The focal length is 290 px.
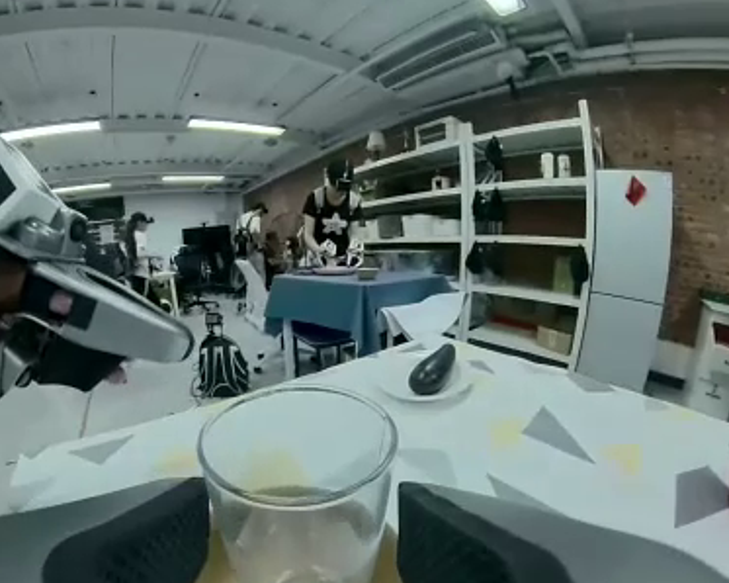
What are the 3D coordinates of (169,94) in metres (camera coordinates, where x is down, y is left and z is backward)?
(-2.533, 2.232, -2.901)

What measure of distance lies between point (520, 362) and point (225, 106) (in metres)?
4.552

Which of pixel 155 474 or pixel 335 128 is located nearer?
pixel 155 474

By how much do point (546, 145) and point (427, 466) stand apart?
3.019 meters

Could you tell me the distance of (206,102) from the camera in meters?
3.308

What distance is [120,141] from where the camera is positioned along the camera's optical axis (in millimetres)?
3763

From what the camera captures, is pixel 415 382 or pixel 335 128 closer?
pixel 415 382

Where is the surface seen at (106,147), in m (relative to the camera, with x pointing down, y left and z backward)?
(-2.710, 4.235, -3.798)

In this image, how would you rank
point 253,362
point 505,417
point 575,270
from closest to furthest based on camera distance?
1. point 505,417
2. point 575,270
3. point 253,362

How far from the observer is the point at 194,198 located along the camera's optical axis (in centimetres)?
586.8

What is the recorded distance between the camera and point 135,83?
243.3cm

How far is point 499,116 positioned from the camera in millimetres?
2870

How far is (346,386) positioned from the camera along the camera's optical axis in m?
0.397

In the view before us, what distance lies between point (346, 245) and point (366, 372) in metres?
1.690

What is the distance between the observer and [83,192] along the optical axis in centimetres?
444.0

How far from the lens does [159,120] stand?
3.348m

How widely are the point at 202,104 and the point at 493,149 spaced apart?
3520 mm

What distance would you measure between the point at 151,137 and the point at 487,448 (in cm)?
587.8

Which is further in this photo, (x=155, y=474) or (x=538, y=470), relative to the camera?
(x=538, y=470)

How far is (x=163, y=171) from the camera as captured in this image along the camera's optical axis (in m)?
5.127

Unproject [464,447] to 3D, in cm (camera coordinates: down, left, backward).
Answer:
(14.9, -10.4, -26.9)

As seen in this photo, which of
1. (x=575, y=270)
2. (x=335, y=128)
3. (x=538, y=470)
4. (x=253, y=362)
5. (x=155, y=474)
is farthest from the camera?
(x=335, y=128)

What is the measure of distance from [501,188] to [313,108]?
2.936m
